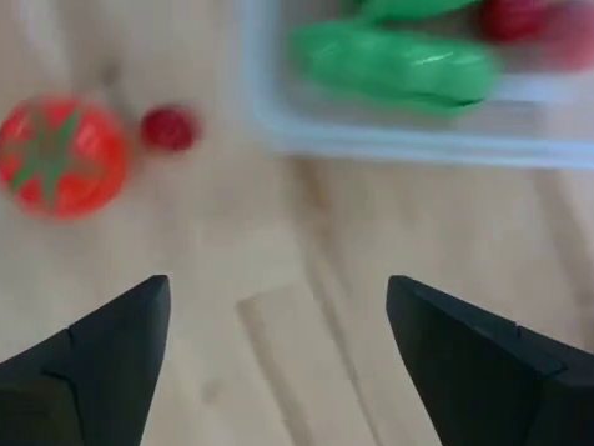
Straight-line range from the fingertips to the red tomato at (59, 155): 118 millimeters.
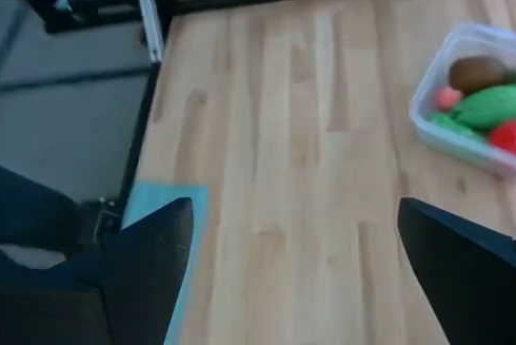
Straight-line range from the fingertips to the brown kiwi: 436 millimeters.
